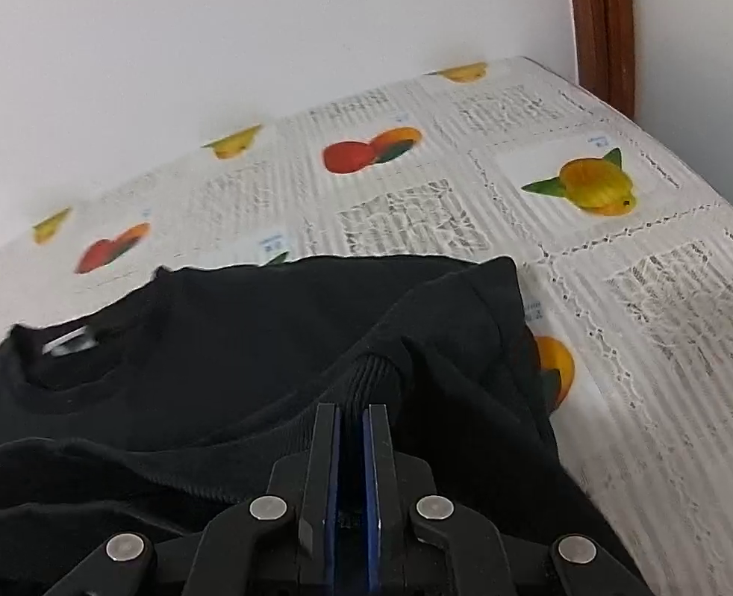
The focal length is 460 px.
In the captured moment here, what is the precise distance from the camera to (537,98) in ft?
1.198

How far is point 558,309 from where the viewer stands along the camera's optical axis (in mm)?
217

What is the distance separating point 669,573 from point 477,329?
12.9cm

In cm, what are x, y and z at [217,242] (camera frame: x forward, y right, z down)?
(32.6, -10.9, -4.1)

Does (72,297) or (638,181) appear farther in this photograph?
(72,297)

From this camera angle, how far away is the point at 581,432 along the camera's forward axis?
0.564 feet

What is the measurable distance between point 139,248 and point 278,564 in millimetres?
352

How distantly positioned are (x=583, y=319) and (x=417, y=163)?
18.0 centimetres

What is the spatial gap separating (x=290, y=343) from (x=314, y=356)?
17 mm

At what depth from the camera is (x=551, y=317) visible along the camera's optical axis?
0.215 m

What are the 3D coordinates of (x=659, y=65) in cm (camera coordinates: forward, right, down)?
(37.2, 31.4, -24.7)

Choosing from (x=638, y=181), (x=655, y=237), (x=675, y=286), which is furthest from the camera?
(x=638, y=181)

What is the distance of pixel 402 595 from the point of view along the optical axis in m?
0.061

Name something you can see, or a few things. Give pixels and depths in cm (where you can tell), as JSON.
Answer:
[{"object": "sweatshirt", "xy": [230, 337], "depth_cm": 24.3}, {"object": "tablecloth", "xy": [678, 278], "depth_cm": 20.9}, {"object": "ribbed cuff", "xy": [375, 379]}]

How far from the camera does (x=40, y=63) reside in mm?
346

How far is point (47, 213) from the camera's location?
46.1 cm

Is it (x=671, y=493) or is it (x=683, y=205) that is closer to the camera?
(x=671, y=493)

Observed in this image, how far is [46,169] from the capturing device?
426 millimetres
